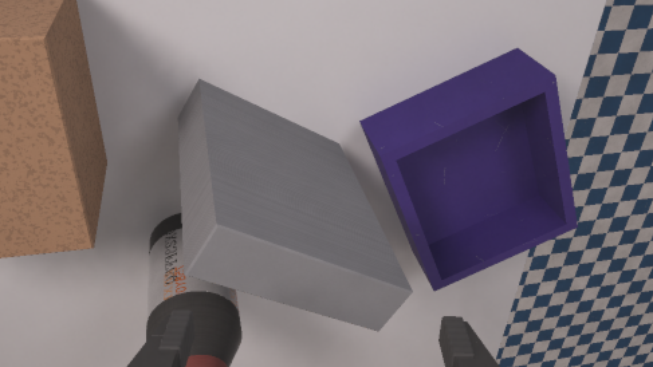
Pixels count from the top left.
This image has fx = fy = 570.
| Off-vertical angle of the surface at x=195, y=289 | 1 deg |
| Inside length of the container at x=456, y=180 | 4 inches |
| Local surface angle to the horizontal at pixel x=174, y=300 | 90 deg |
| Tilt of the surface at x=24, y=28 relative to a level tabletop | 90 deg |
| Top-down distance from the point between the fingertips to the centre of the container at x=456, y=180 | 6 inches |
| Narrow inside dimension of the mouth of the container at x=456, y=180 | 3 inches |
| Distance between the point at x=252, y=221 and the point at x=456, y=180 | 7 inches |
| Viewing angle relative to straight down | 37 deg |
